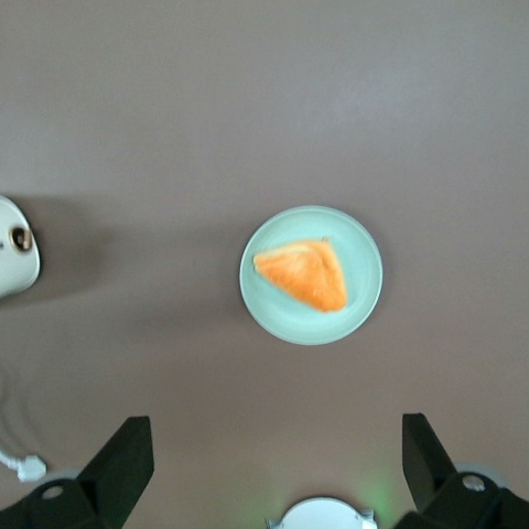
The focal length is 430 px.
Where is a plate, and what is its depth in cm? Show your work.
Location: (284, 316)
Opposite edges: (239, 275), (381, 275)
Size in pixels = 381 - 239 = 142 px
Real size ~ 20.1 cm
Depth = focal length * real size / size in pixels = 430 * 20.1 / 142 = 60.9 cm
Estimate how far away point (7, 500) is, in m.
0.721
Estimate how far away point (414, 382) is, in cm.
66.5
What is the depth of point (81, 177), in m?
0.584
